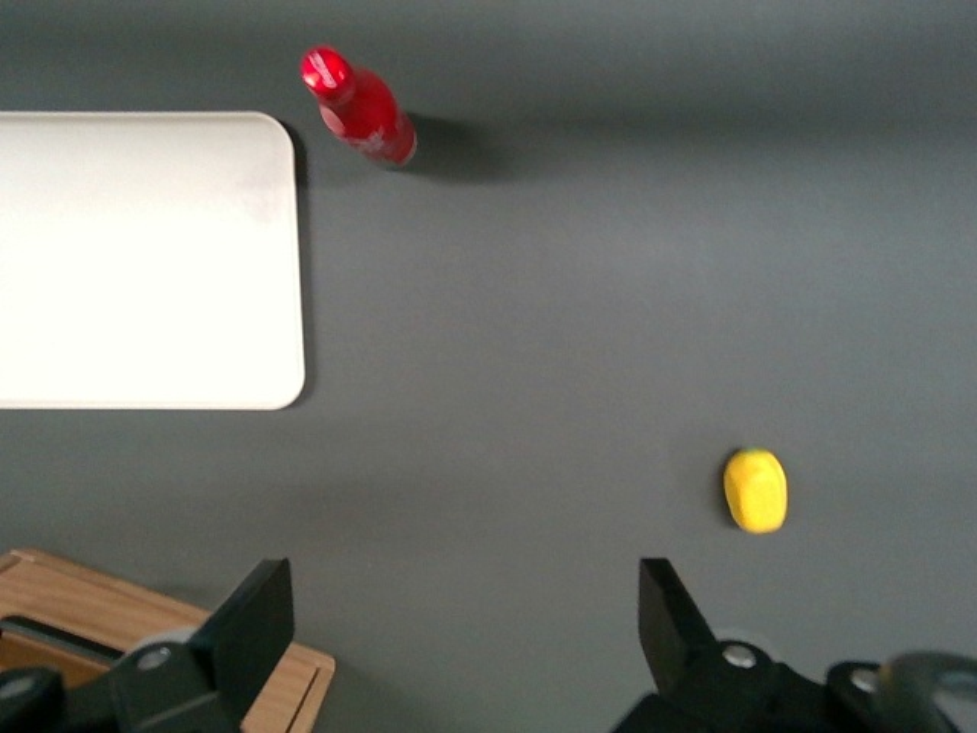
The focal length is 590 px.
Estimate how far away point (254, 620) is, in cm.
11.8
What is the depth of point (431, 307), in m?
0.548
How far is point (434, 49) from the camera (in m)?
0.513
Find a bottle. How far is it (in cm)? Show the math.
Position in the image: (361, 113)
Endpoints: (333, 131), (383, 81)
Apparent size = √((383 − 333)² + (131 − 81)²) = 71 px
Real size ≈ 5.1 cm
Distance from the camera = focal length × real size / apparent size = 590 × 5.1 / 71 = 42.4 cm
